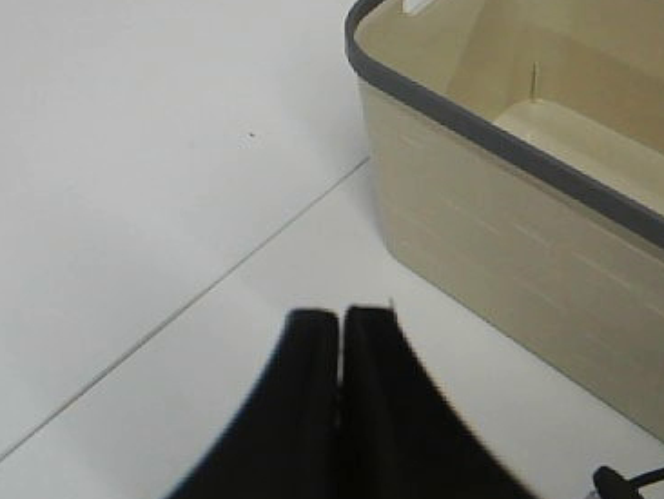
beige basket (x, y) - [539, 233]
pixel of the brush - Brush not found
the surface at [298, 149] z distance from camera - 0.766 meters
